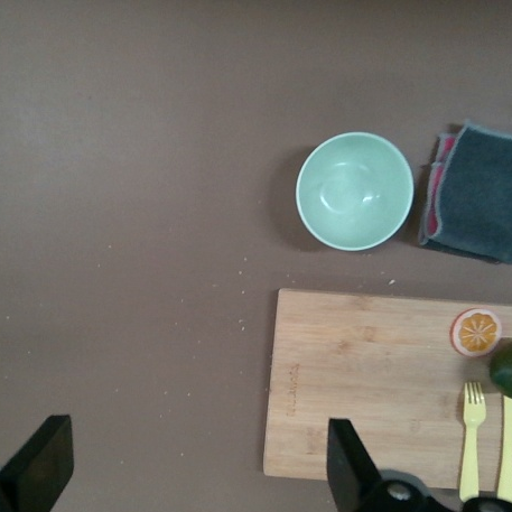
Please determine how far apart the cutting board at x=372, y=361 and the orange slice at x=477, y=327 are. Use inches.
4.9
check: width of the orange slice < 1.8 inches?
nope
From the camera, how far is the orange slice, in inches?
19.6
